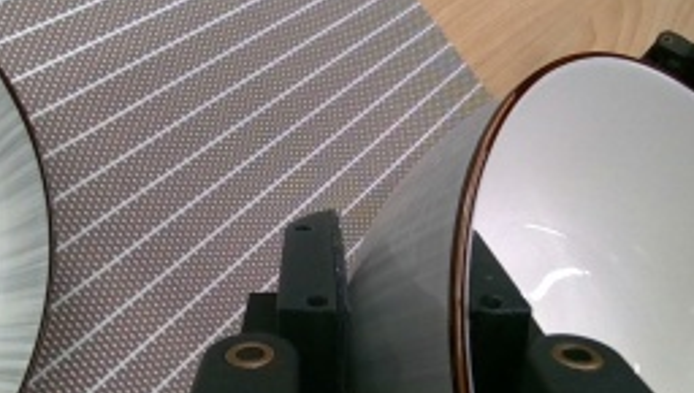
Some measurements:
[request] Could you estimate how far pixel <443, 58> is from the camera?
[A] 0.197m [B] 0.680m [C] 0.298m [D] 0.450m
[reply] C
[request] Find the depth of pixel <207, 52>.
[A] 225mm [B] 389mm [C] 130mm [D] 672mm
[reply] A
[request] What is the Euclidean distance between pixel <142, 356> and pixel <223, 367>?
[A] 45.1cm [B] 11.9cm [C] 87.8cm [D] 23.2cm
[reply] B
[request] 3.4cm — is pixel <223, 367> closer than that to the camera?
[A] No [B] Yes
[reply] A
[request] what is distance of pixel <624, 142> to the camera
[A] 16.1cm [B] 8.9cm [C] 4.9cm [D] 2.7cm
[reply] A
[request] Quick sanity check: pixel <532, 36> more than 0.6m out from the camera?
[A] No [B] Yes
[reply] A
